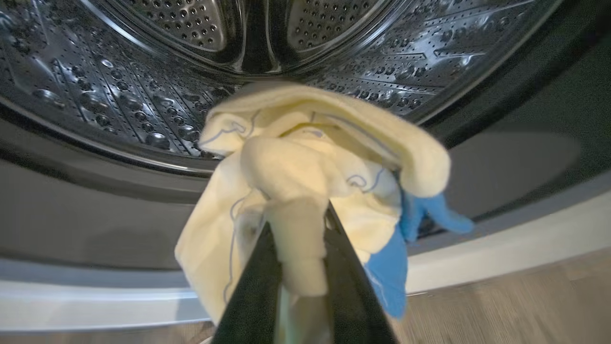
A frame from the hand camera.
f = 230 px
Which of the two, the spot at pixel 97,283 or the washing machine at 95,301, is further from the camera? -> The washing machine at 95,301.
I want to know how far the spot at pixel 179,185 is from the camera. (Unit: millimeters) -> 190 millimeters.
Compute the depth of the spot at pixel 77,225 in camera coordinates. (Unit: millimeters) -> 131 millimeters.
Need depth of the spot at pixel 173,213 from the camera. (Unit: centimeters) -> 16.9 centimeters.
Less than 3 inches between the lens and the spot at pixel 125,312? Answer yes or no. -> No.
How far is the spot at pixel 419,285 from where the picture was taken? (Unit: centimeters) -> 20.2 centimeters.
